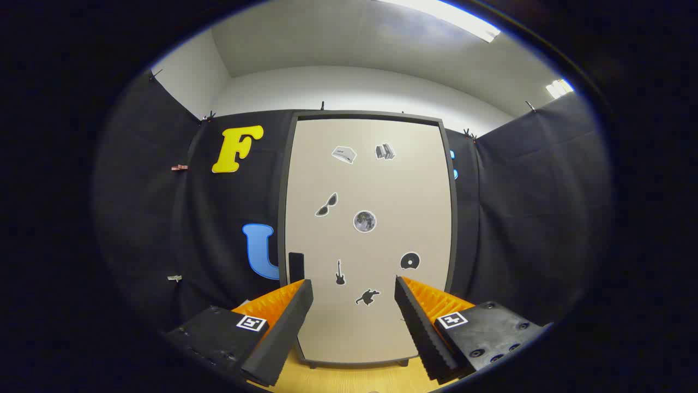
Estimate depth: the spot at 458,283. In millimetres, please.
857

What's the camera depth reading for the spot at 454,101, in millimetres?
1193

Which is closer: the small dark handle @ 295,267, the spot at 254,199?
small dark handle @ 295,267

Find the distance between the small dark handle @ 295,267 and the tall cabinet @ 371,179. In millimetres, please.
248

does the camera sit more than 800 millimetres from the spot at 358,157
no

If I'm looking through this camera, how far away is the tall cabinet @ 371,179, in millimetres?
349

